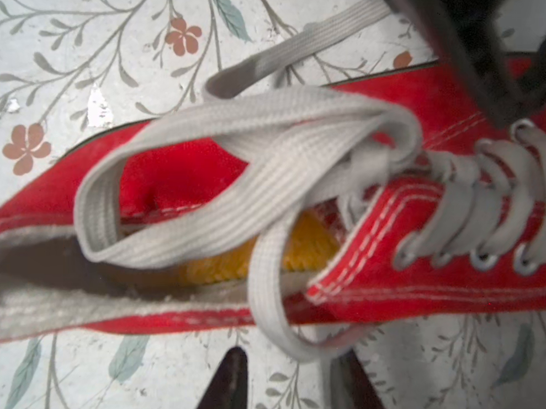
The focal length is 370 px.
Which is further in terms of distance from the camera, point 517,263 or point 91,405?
point 91,405

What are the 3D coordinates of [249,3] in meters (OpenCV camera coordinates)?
(-0.010, -0.081, 0.152)

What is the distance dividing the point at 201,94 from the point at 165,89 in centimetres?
1.5

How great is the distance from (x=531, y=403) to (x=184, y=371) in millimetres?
137

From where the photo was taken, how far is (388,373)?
15.2 cm

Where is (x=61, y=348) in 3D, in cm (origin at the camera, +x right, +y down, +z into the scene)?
(-7.8, 4.9, 15.0)

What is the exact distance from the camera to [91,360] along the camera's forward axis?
0.150m

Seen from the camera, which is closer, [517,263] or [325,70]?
[517,263]

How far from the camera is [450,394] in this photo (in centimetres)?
15.2

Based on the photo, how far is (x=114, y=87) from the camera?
151 millimetres

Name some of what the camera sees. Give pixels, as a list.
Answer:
- insole (311, 244)

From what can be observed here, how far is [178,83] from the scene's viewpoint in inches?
5.95

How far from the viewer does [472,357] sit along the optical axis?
0.152 meters

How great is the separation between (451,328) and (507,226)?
73mm

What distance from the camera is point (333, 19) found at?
0.152 meters

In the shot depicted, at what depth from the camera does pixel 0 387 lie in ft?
0.491

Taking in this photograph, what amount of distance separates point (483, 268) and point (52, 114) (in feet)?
0.525
